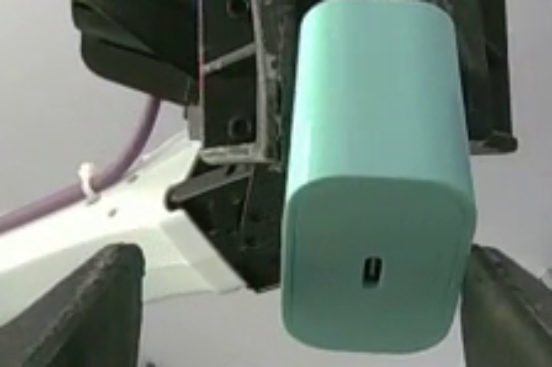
length of the teal charger block	5.6 cm.
object width the teal charger block	2.5 cm.
